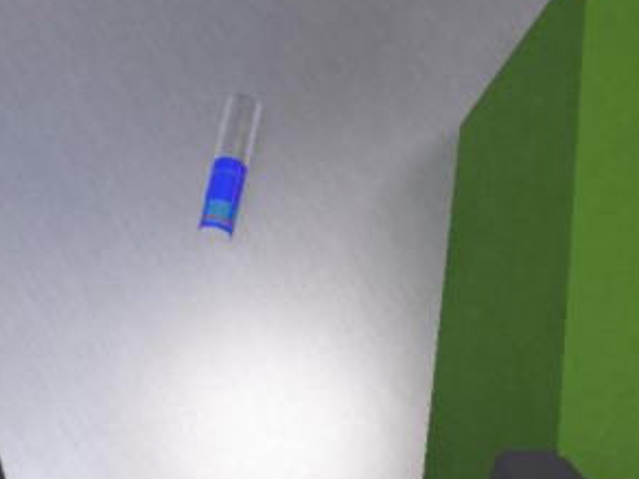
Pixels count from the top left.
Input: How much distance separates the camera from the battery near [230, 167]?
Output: Looks like 16.6 centimeters.
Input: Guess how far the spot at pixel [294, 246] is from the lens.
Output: Depth: 17.1 centimeters.
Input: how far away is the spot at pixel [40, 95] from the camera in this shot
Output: Around 17.6 centimeters.
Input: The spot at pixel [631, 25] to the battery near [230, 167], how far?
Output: They're about 9.5 centimeters apart.
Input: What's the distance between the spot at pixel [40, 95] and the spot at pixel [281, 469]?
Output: About 13.8 centimeters.
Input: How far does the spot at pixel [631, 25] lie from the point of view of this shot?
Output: Somewhere near 13.4 centimeters.
